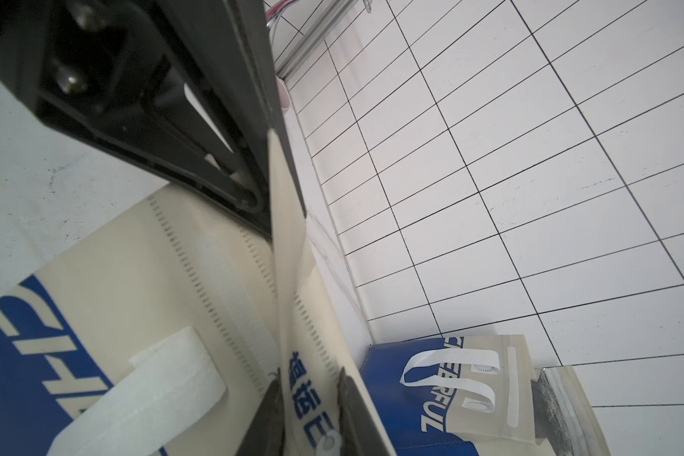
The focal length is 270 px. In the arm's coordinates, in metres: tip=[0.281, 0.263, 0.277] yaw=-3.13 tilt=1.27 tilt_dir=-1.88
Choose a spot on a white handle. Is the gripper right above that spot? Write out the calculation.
White handle: at (447, 355)
Where the gripper would land: (313, 393)
Error right in the picture ≈ 0.371 m
Error up in the picture ≈ 0.110 m
Picture right, in the arm's axes = (cos(yaw), sin(yaw)) = (cos(-3.13), sin(-3.13)) = (-1.000, -0.012)
Picture up, in the arm's axes = (-sin(yaw), cos(yaw)) = (0.012, -1.000)
Move = error right × picture right + error up × picture up = 0.371 × (-1.000, -0.012) + 0.110 × (0.012, -1.000) = (-0.370, -0.114) m
Target = tip + move = (0.281, 0.263) + (-0.370, -0.114) = (-0.089, 0.149) m
Distance to move = √((-0.370)² + (-0.114)²) = 0.387 m
Lined up (within 0.02 m)? 0.387 ≥ 0.02, so no
